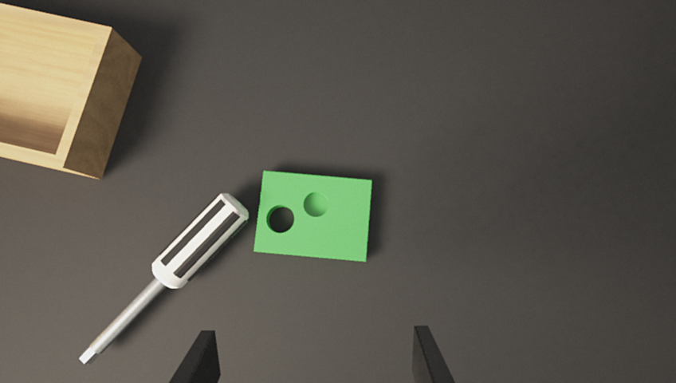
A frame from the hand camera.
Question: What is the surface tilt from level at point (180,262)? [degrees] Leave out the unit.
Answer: 7

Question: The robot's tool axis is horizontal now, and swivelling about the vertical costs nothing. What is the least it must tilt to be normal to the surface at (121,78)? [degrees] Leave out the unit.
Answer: 0

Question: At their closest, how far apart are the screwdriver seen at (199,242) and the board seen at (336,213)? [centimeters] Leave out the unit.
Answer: 0.7

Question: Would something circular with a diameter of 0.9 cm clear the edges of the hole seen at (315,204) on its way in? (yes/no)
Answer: yes

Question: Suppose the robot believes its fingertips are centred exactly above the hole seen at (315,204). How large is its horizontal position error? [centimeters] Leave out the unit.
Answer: 7.4

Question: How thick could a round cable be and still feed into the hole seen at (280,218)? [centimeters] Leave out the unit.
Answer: 2.0

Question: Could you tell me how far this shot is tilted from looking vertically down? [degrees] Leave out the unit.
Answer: 9

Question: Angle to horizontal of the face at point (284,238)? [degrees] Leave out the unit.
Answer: 0

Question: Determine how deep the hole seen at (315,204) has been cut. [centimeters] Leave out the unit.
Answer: 0.7

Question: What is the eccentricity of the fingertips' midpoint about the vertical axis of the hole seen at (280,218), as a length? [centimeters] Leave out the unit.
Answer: 7.1

